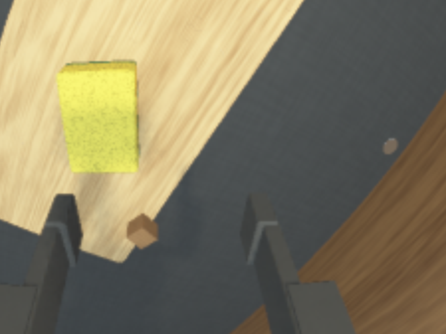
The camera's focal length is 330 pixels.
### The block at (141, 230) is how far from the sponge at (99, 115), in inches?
6.4 in.

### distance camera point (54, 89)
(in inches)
12.2 in.

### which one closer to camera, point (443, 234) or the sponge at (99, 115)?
The sponge at (99, 115).

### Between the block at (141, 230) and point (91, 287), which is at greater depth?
Point (91, 287).

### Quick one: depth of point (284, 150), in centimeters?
40.0 cm.

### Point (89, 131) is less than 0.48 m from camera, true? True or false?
True.

